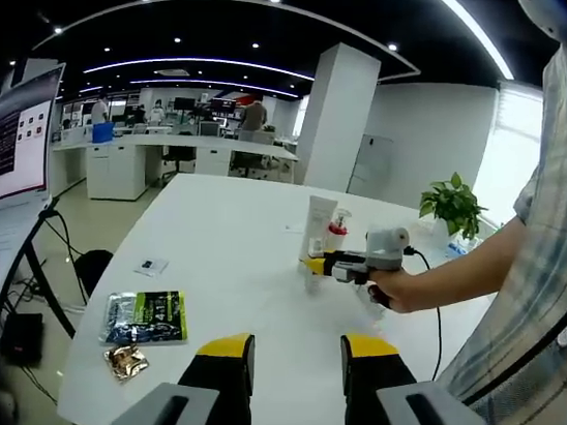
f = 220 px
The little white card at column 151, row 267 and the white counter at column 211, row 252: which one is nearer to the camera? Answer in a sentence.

In this photo, of the little white card at column 151, row 267 and the white counter at column 211, row 252, the one closer to the camera is the little white card.

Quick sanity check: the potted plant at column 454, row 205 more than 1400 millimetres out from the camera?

no

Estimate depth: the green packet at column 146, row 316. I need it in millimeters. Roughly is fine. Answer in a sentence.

The distance between the lens and the green packet at column 146, row 316 is 283 millimetres.

